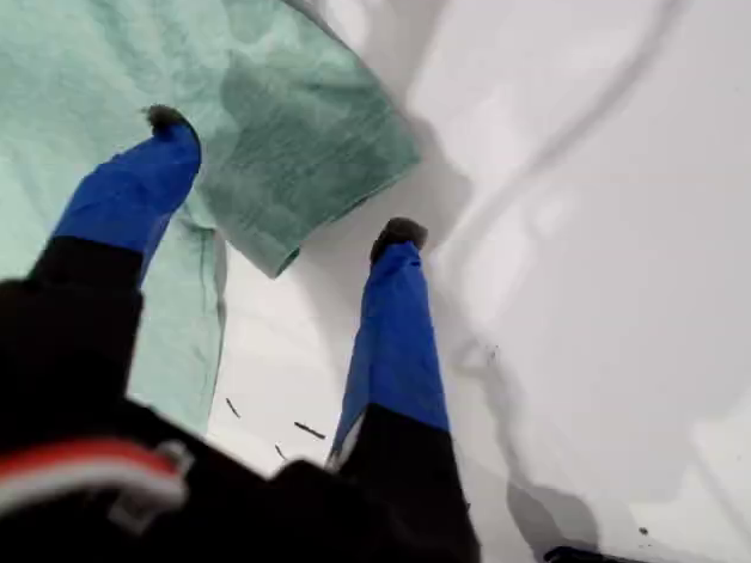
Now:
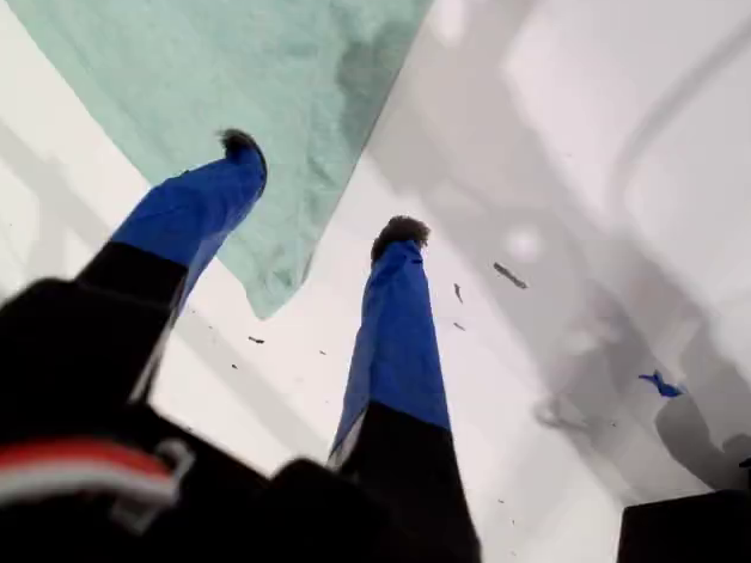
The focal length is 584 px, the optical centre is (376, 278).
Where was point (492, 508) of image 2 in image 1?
out of view
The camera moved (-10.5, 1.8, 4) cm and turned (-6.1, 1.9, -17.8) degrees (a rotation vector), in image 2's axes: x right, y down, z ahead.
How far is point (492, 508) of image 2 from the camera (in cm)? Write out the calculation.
Same point in image 1: out of view, so can't triangulate
Estimated depth ≈ 30.7 cm
